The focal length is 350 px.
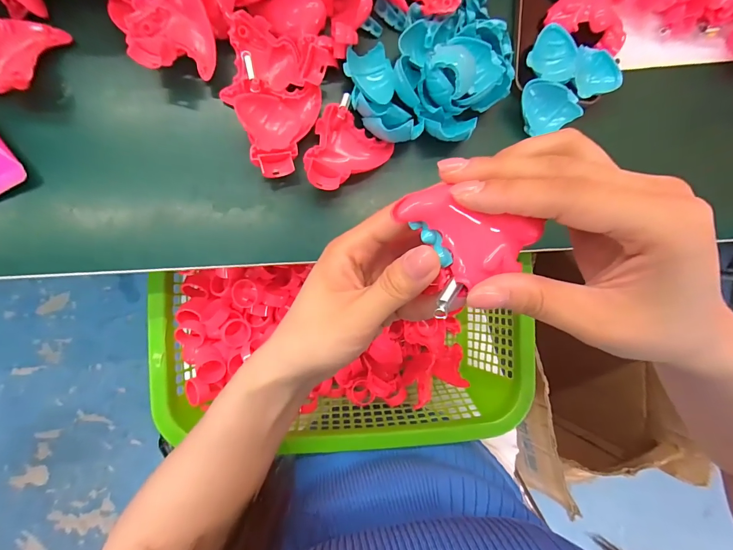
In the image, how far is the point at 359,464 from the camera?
0.297 m

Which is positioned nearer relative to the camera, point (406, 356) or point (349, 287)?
point (349, 287)

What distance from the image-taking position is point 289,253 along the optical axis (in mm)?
271

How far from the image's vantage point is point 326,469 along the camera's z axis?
287 millimetres

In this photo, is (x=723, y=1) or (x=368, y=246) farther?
(x=723, y=1)

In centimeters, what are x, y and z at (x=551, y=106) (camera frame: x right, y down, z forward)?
(14.8, -13.5, 28.3)

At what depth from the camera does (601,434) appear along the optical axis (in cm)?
78.5

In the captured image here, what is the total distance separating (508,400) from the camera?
13.54 inches

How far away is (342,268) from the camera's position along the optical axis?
18.8 cm

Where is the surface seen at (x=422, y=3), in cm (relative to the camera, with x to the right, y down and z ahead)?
(4.4, -21.1, 27.3)

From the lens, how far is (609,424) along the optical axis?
30.36 inches

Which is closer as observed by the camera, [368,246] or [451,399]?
[368,246]

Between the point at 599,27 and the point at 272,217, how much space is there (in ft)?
0.960

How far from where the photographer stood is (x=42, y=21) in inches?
9.69

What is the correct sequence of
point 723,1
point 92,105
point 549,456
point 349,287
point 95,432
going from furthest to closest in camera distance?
point 95,432 > point 549,456 > point 723,1 > point 92,105 > point 349,287

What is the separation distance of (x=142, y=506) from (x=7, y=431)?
42.00 inches

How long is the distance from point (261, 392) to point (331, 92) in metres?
0.234

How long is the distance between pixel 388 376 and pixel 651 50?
1.302 ft

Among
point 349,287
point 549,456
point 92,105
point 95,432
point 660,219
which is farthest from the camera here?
point 95,432

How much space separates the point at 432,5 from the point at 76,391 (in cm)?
115.6

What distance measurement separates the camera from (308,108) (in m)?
0.259

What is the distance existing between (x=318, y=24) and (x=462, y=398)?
35.8cm

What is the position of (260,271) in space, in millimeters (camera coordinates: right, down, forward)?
(-96, -3, 319)
